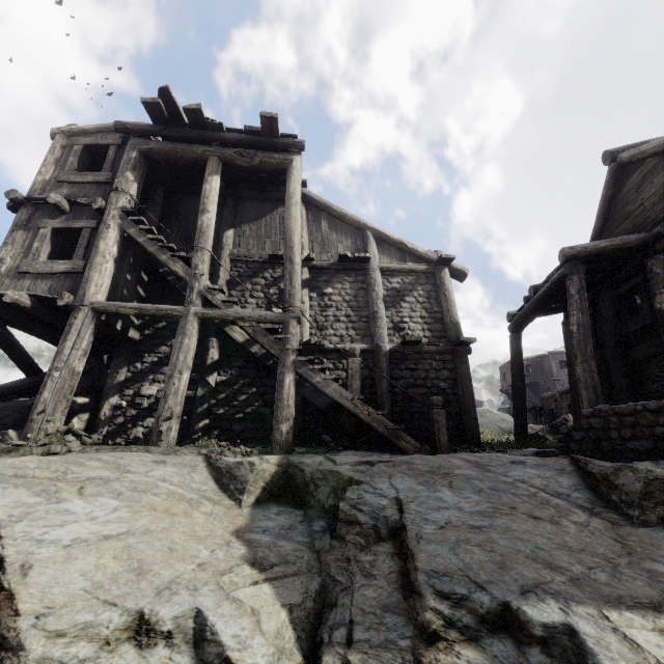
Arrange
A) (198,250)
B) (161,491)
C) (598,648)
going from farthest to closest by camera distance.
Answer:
(198,250) → (161,491) → (598,648)

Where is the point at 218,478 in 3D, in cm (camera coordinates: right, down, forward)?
(-173, 223, 505)

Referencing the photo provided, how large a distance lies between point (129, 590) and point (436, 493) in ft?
11.2

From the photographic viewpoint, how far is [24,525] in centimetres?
305

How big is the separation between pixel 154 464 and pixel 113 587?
6.95 ft

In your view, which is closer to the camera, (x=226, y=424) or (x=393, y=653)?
(x=393, y=653)

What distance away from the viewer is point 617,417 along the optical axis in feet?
16.6

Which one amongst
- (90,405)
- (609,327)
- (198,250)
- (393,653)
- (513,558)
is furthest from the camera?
(609,327)

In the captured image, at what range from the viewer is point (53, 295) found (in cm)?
771

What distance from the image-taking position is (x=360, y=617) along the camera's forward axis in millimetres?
3195

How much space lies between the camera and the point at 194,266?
8.06 metres

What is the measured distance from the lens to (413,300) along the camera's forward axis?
10.8m

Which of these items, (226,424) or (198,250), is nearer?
(198,250)

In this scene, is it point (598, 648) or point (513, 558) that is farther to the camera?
point (513, 558)

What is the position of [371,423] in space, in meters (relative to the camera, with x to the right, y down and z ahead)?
(0.86, 1.97, 7.12)

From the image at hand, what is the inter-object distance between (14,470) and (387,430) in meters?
5.85

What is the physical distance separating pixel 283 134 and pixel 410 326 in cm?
679

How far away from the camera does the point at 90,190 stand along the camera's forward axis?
8.92m

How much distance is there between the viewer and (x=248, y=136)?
31.1ft

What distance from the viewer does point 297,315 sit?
25.7 feet

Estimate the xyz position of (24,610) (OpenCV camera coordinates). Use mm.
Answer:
(-2240, 2029, 2418)

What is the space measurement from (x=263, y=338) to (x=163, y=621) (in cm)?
540

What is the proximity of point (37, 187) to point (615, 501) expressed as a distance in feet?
43.7
